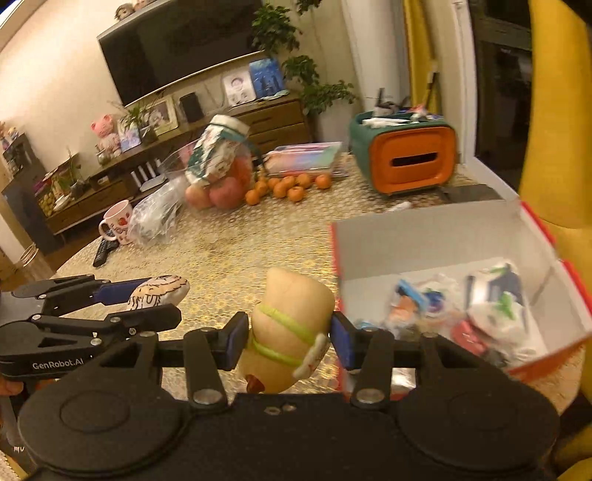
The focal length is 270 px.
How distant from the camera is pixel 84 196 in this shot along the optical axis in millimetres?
1802

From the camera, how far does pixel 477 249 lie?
0.337 metres

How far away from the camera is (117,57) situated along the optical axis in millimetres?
1338

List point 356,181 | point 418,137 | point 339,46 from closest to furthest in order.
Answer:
point 418,137
point 356,181
point 339,46

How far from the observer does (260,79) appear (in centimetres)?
166.4

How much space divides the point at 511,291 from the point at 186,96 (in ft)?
6.824

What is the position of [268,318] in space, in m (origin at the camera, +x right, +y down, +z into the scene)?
(-0.010, 0.031, 0.128)

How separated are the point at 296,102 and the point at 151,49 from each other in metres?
1.152

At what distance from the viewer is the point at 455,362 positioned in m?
0.070

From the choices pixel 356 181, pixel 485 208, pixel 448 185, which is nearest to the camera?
pixel 485 208

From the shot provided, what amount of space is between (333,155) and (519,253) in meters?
0.456

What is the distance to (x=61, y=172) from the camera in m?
1.782

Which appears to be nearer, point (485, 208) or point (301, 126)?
point (485, 208)

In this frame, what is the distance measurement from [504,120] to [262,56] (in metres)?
1.649

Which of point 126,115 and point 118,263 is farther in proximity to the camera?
point 126,115

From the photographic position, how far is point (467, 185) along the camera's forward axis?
475 mm

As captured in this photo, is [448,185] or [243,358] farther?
[448,185]

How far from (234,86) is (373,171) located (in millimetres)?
1705

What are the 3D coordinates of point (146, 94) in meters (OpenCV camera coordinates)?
(-1.062, -1.167, 1.593)

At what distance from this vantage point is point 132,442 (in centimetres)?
3.6

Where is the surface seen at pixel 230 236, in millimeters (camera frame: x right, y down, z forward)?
(-123, -34, 560)

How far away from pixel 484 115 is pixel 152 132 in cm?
214.0

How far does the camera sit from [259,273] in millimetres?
456
